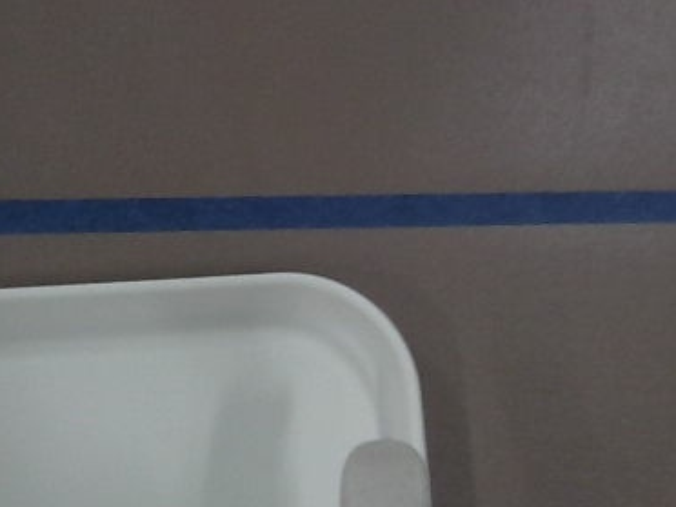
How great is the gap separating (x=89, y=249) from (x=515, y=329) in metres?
0.116

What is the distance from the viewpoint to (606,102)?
0.837ft

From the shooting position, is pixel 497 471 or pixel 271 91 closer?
pixel 497 471

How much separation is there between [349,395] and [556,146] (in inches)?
3.80

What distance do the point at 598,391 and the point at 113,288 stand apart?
129 mm

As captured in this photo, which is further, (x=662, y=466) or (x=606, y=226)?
(x=606, y=226)

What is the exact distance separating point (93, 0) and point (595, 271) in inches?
6.51

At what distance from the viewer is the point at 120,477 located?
205mm

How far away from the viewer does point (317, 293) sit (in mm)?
213

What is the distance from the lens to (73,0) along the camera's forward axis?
0.253m

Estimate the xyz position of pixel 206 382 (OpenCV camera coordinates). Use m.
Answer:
(-0.034, 0.033, 0.215)

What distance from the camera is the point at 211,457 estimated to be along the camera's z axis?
8.21 inches

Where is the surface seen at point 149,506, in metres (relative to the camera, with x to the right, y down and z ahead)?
(-0.046, 0.062, 0.203)

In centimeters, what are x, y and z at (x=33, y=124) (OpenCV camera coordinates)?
(-8.5, -3.6, 23.8)

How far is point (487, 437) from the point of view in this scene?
0.713ft

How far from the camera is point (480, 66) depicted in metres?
0.256

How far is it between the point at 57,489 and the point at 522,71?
175 millimetres

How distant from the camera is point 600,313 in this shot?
0.232 meters

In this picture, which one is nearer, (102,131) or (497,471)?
(497,471)

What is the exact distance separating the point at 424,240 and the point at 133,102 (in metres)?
0.091

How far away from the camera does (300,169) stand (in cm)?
24.0
